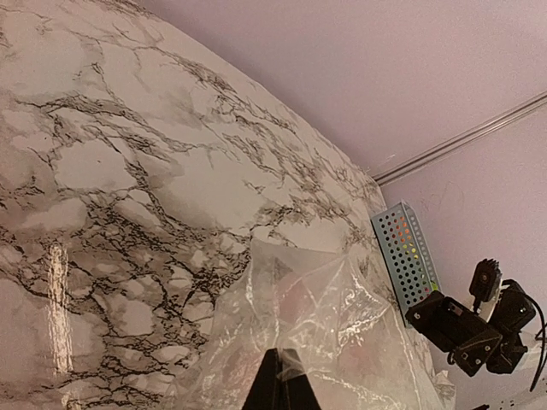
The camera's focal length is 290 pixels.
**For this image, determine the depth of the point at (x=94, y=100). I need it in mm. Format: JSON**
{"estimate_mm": 173}

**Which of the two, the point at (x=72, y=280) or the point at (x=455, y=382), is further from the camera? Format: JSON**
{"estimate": "point at (x=455, y=382)"}

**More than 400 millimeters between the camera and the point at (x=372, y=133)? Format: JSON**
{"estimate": true}

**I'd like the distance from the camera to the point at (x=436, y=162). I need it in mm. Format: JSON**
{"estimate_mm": 842}

